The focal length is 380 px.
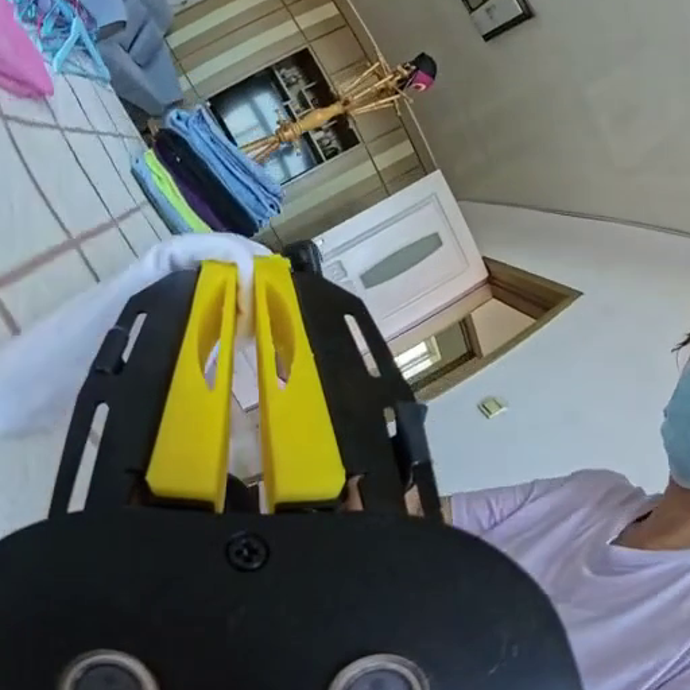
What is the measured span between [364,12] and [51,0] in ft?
12.35

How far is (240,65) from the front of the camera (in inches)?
119.68

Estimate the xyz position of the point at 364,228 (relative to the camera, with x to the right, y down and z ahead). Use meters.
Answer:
(0.154, -0.780, 2.530)

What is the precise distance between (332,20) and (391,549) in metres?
4.51

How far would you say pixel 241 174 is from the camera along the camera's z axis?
83.6cm

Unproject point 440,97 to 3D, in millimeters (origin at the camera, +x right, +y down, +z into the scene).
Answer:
(1033, -2196, 3055)

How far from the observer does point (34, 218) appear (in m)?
0.29

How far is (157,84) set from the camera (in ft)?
8.34

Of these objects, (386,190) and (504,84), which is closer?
(504,84)

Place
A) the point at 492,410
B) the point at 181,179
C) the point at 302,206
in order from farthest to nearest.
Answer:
1. the point at 302,206
2. the point at 492,410
3. the point at 181,179

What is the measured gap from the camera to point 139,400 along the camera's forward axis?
72 mm

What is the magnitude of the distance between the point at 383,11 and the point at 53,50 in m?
3.57

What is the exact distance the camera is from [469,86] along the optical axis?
2.64 meters

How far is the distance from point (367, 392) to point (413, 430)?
0.01 metres

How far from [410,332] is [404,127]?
8.027ft

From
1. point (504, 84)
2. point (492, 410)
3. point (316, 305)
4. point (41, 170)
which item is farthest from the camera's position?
point (504, 84)

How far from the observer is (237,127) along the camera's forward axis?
3366 mm

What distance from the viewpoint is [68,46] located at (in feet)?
1.63

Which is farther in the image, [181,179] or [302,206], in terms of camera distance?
[302,206]

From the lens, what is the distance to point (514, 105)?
236.9 cm

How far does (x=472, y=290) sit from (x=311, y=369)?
9.659 ft

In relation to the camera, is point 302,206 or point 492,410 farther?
point 302,206

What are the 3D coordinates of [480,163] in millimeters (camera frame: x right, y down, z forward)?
(1351, -1576, 3228)
